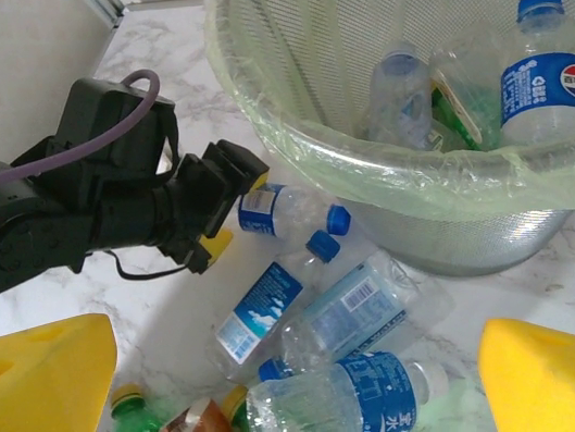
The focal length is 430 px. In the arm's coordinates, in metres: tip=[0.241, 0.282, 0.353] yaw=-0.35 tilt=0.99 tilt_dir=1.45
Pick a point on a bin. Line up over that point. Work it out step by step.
Bin: pixel (305, 143)
Spot straight below the gripper: (419, 399)
Error right in the picture ~ -0.015 m
Error up in the picture ~ 0.089 m
Picture right, in the arm's axes = (cos(yaw), sin(yaw)) = (cos(-0.35), sin(-0.35)) = (0.939, -0.343)
Picture up, in the arm's axes = (-sin(yaw), cos(yaw)) = (0.343, 0.939)
Move = error right * picture right + error up * picture up = -0.015 * (0.939, -0.343) + 0.089 * (0.343, 0.939) = (0.016, 0.089) m
New position = tip + move = (0.241, 0.282) + (0.016, 0.089) = (0.257, 0.371) m
Length of the move = sqrt(0.016**2 + 0.089**2) = 0.090 m
Lined up before moving (within 0.02 m)? 0.090 >= 0.02, so no
